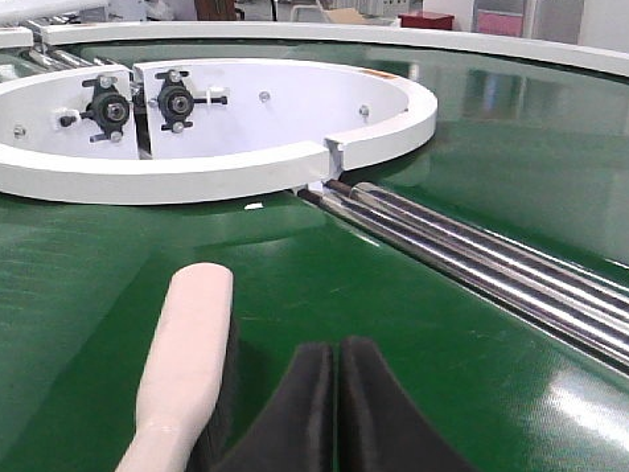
The broom at (x=173, y=392) is at a depth of 288 mm.
Between pixel (x=35, y=300) and the broom at (x=173, y=392), the distance is 239 mm.
Given pixel (x=213, y=42) and pixel (x=480, y=265), the farther one from the lens is pixel (x=213, y=42).
The straight-line distance between pixel (x=122, y=176) and pixel (x=480, y=265) is 335 mm.
The distance from pixel (x=292, y=333) to pixel (x=332, y=407) is 340 mm.
The range from the camera to pixel (x=292, y=333) is 442 mm.
